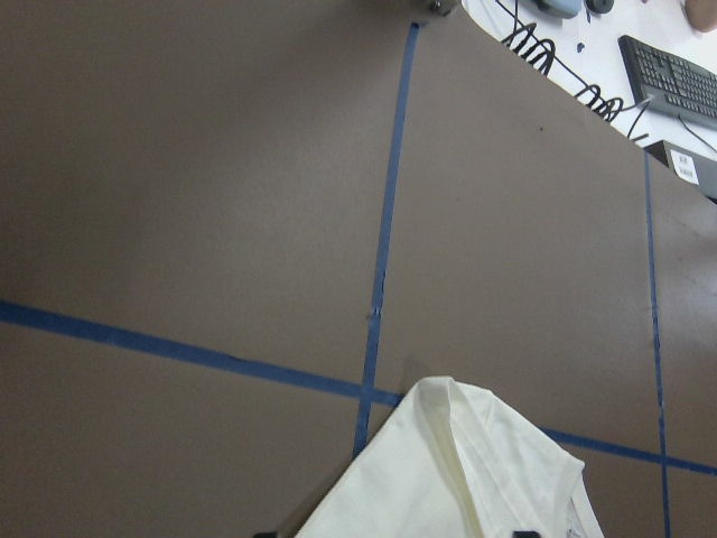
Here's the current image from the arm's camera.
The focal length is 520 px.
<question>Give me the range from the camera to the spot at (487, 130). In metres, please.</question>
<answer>0.513 meters from the camera.</answer>
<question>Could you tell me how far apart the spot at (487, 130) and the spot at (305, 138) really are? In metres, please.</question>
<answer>Close to 0.215 meters.</answer>
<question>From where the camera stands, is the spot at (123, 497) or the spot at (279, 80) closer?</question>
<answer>The spot at (123, 497) is nearer.</answer>
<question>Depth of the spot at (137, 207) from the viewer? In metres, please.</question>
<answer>Somewhere near 0.302 meters.</answer>
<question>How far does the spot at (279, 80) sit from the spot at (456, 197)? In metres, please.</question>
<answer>Just about 0.182 meters.</answer>
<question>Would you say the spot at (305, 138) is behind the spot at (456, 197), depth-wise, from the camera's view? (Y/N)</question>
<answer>N.</answer>
